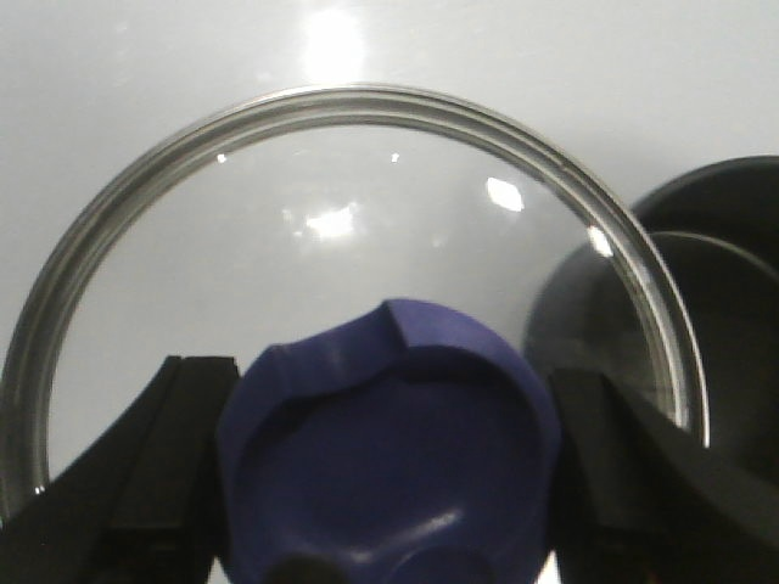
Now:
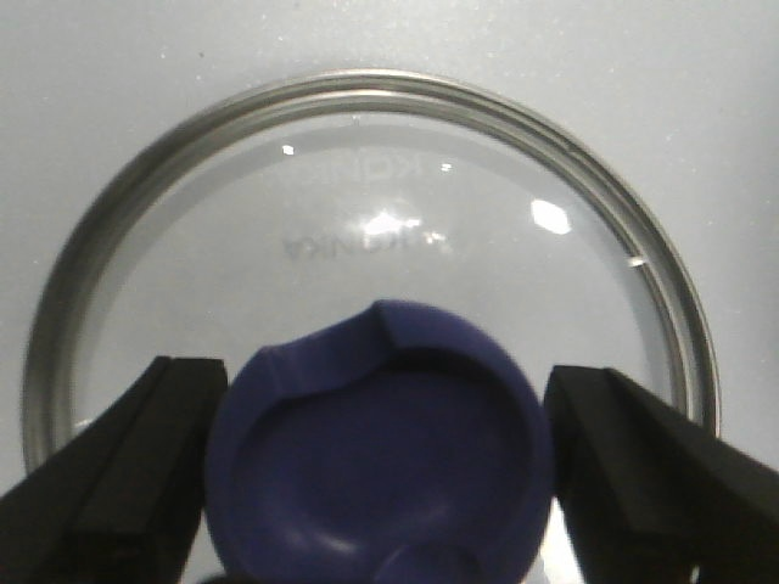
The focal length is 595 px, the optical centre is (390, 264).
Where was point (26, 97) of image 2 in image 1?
[5, 316]
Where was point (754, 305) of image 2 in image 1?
hidden
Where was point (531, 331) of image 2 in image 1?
hidden
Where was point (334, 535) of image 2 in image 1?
moved
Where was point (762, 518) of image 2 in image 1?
on the gripper
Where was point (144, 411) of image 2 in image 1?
on the gripper
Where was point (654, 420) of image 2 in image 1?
on the gripper
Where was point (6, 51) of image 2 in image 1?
out of view
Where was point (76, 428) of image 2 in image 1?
hidden
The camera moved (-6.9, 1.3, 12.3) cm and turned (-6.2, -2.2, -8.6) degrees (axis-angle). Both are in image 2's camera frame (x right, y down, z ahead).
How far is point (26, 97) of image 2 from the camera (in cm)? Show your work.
Match in image 1: (5, 316)
Lens distortion: small
Without the rotation = (5, 316) rotated by (6.2, 2.2, 8.6) degrees = (37, 196)
Parallax in y = 196 − 97 = 99 px
Pixels from centre = 196 − 264 = -68 px
Depth = (focal length × move down − pixels from centre × move ahead) / parallax = (595 × 1.3 − (-68) × 12.3) / 99 = (773.5 − (-836.4)) / 99 = 1609.9 / 99 = 16.3 cm
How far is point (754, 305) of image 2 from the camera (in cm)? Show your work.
Match in image 1: hidden, so can't triangulate
Depth by eye ≈ 16.8 cm
